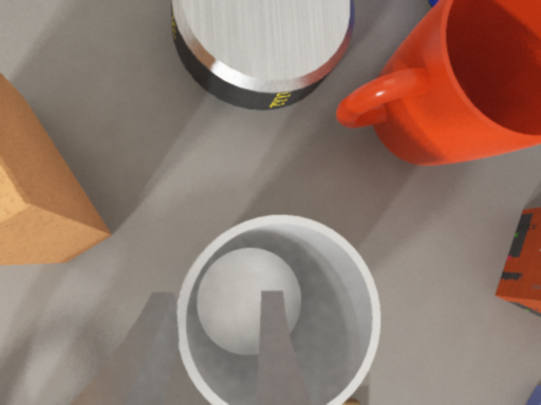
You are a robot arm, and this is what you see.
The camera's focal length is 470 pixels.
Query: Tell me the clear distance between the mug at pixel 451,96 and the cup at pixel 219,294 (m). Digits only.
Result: 0.053
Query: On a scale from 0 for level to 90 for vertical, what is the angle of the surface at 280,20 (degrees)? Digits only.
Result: 0
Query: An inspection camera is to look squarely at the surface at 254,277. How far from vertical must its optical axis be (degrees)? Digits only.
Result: 0
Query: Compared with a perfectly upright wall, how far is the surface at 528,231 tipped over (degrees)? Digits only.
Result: 0
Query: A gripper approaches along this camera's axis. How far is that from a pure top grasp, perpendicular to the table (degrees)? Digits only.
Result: 13
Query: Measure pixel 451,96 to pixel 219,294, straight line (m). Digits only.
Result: 0.132
